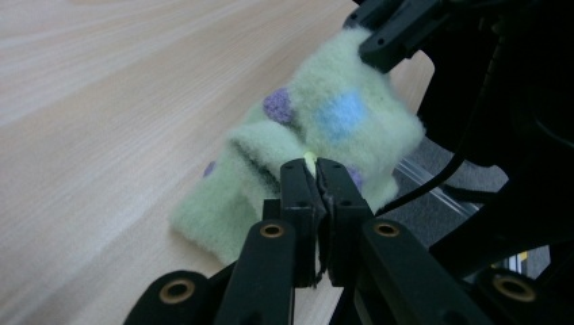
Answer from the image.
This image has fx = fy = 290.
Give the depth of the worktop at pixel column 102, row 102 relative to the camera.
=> 17.1 cm.
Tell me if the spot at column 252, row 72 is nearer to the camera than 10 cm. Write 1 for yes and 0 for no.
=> 0
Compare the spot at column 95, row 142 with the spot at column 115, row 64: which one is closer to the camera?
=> The spot at column 95, row 142.
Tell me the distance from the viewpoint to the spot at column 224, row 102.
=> 20.6 cm.
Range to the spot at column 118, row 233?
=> 13.8 cm.
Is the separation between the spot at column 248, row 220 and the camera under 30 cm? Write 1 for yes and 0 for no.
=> 1
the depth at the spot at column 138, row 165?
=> 15.9 cm.
